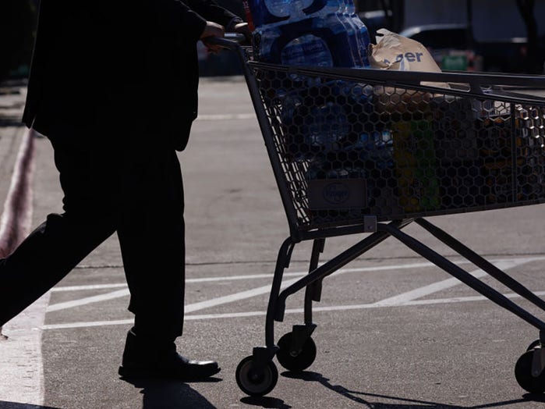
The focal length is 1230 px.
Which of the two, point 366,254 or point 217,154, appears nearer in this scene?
point 366,254

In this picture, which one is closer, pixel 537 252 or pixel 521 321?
pixel 521 321

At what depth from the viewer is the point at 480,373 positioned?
507 cm

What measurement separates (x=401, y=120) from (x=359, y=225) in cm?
43

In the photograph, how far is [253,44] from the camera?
4504mm

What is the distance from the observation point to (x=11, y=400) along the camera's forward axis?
15.5ft

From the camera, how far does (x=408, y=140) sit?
4.44 meters

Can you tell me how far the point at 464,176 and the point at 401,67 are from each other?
0.49 metres

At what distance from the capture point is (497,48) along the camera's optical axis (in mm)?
41071

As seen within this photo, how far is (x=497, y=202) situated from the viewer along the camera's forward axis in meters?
4.53

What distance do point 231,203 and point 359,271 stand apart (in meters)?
3.69

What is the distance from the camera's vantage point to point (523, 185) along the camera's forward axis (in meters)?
4.53

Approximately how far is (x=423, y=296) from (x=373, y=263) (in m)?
1.25

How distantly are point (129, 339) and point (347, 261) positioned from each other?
0.99m

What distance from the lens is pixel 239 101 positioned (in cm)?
2972

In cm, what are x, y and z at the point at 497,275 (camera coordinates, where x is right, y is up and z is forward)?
(87, -28, 480)

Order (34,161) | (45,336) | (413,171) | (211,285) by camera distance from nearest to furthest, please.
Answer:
1. (413,171)
2. (45,336)
3. (211,285)
4. (34,161)

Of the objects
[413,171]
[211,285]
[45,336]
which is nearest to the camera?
[413,171]

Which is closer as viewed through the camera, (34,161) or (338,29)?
(338,29)

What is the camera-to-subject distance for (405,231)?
30.7 feet

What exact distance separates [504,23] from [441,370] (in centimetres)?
4503

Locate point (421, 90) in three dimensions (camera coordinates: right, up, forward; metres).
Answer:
(0.53, 0.41, 4.40)

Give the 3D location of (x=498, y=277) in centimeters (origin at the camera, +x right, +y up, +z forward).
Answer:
(88, -28, 481)
